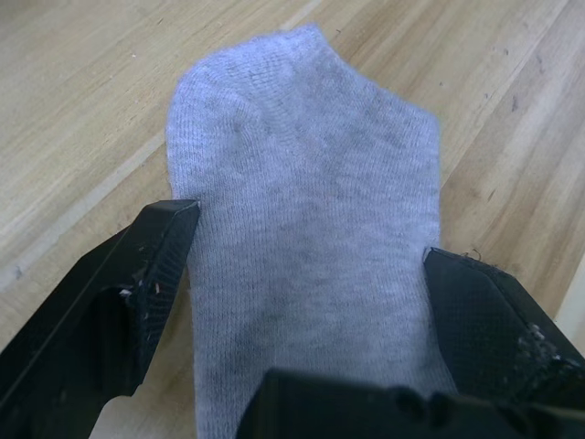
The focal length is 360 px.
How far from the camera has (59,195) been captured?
0.114 meters

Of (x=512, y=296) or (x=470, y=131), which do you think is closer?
(x=512, y=296)

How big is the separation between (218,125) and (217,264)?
1.67 inches

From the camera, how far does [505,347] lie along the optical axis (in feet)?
0.232

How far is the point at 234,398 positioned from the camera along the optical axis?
0.083m

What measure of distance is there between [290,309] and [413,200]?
0.176 feet

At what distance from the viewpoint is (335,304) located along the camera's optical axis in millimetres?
96

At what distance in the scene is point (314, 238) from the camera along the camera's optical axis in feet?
0.337

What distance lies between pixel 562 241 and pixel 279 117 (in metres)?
0.106

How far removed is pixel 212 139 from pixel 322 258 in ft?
0.156

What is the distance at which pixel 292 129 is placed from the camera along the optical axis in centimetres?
11.5

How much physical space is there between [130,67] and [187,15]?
3.3cm

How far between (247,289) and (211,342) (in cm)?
1.5

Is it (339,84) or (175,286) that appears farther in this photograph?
(339,84)

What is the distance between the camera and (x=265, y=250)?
9.8cm

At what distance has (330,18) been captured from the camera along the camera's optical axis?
151 mm

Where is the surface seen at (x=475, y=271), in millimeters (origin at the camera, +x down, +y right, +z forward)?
(12, 42, 82)

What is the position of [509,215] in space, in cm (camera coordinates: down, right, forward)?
(-0.1, 7.5, 12.5)

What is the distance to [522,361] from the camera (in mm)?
66

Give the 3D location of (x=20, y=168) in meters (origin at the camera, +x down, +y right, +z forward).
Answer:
(-0.016, -0.088, 0.117)

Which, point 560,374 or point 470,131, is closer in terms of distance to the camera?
point 560,374
